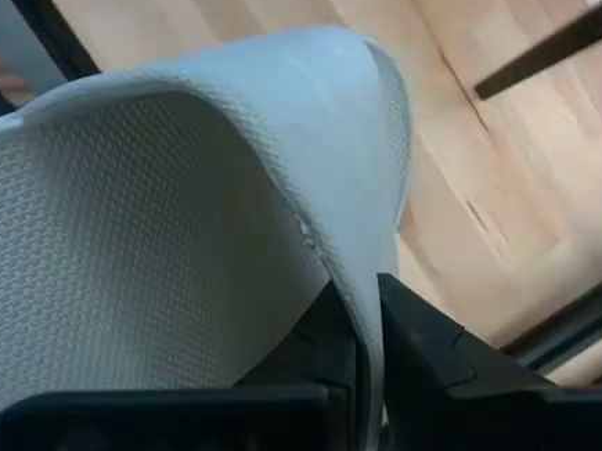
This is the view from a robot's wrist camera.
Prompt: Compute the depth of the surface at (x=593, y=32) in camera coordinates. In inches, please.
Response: roughly 10.4 inches

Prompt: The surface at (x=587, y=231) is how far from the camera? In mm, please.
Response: roughly 277 millimetres

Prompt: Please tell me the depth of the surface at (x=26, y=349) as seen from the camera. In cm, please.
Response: roughly 12.6 centimetres

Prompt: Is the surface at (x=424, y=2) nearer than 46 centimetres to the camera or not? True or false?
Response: true

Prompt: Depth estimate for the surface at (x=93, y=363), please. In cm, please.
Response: roughly 13.3 centimetres

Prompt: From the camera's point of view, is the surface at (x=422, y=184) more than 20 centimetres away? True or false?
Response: true

